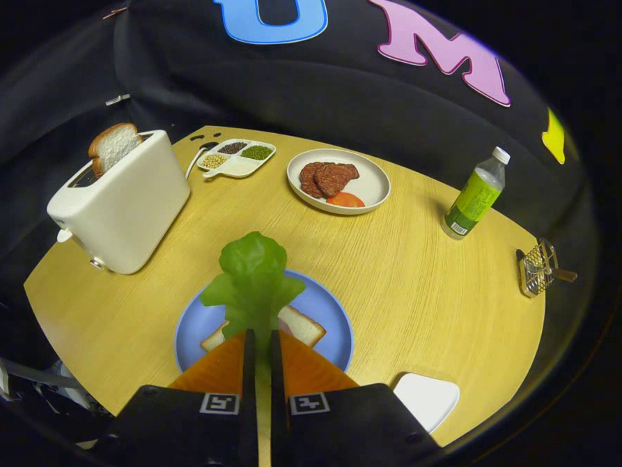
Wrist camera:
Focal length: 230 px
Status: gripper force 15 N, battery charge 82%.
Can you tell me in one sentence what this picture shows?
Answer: A gripper holds a piece of green lettuce over a plate with bread on a wooden table set with food and kitchen items.
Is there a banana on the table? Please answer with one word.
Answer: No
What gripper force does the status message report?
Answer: 15 N
Is the blue plate at 333,320 more distant from the camera than 0.1m?
Answer: Yes
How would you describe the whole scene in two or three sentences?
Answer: A light wooden table holds a toaster with a slice of bread in it, a divided dish of small foods, a plate of meat-like pieces, a green-labelled bottle and a small wire basket. In front, a gripper holds a green leaf above a blue plate with bread on it. Dark fabric surrounds the table, with colourful letters hanging on it.
